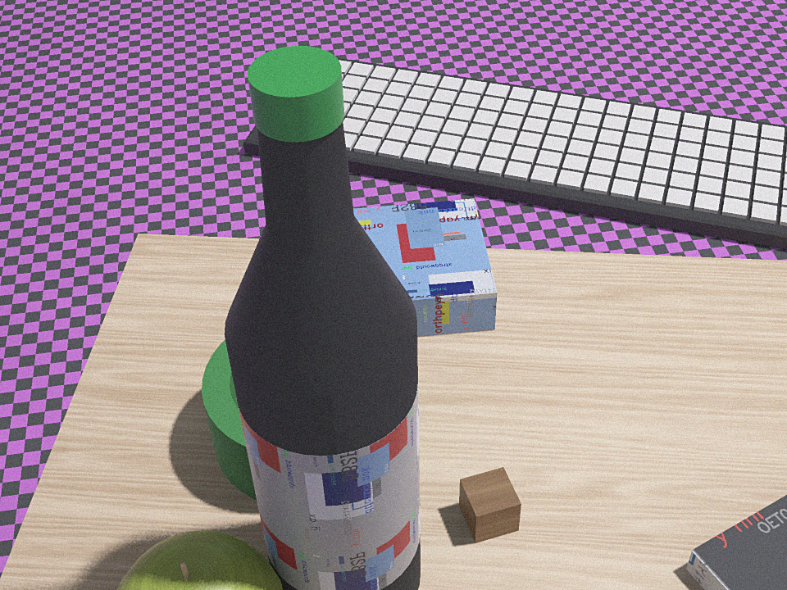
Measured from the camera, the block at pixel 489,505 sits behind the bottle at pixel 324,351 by 0.162 metres.
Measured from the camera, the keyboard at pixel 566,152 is 0.778 metres away.
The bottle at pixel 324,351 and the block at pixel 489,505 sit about 0.198 metres from each other.
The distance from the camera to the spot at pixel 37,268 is 0.722 metres.
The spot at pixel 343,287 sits 0.378 metres from the camera.
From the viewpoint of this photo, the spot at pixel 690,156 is 0.766 metres away.
